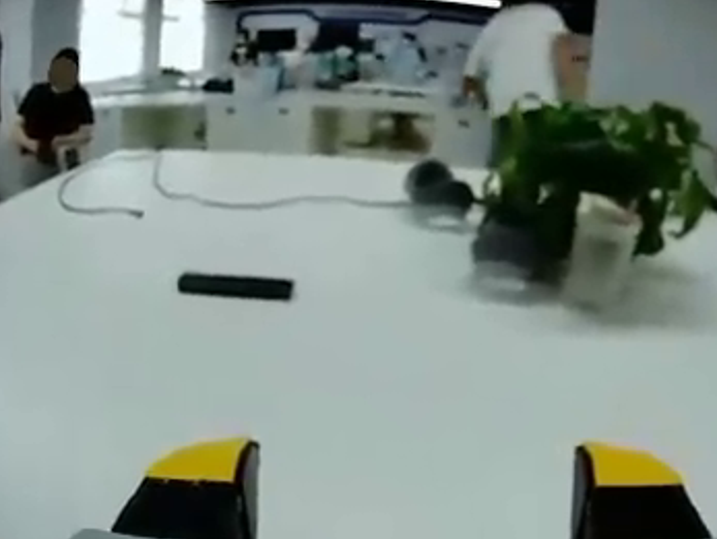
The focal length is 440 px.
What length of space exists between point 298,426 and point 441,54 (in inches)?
190.60

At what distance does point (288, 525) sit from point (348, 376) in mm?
164

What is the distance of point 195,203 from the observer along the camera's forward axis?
0.817 metres

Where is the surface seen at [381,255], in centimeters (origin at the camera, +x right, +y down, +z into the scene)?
(3.3, -2.1, 63.4)

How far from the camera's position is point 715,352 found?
398mm

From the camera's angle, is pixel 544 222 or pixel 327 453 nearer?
pixel 327 453

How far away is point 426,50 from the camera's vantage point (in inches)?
173.59

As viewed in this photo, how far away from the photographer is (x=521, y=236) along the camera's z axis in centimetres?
51.3

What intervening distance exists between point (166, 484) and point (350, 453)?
25.1 centimetres

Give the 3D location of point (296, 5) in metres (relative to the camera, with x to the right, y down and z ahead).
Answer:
(-0.845, -3.185, 4.605)

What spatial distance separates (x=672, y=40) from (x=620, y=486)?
3.036 metres

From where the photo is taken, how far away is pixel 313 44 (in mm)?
4742

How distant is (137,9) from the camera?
393.4 cm

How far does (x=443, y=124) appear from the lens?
2.565 meters

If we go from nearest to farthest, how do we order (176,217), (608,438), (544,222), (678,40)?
(608,438) < (544,222) < (176,217) < (678,40)

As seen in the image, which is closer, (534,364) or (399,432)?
(399,432)

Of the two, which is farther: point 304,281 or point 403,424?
point 304,281

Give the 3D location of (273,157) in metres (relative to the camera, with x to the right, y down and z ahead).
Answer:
(-0.238, -0.302, 1.166)

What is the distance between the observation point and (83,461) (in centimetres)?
27.3

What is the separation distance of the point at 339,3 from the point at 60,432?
533.8 cm

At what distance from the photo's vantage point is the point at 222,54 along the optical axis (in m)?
4.835

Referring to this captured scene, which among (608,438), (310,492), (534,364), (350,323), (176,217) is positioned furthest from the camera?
(176,217)

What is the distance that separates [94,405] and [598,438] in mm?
439
